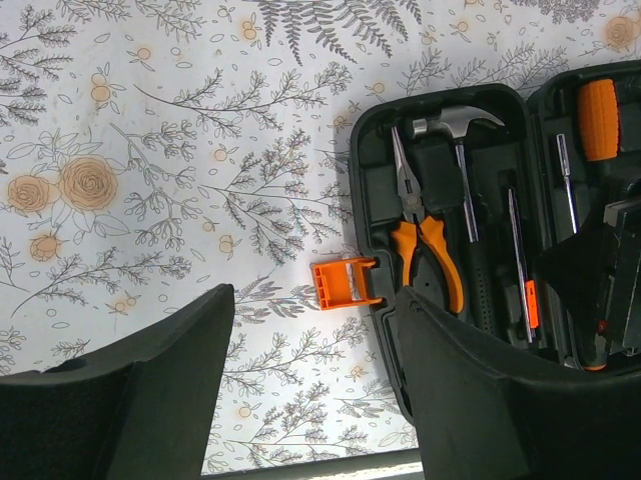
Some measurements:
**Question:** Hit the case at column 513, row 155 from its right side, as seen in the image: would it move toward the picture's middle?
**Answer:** yes

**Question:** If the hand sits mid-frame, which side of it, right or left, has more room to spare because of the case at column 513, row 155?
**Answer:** left

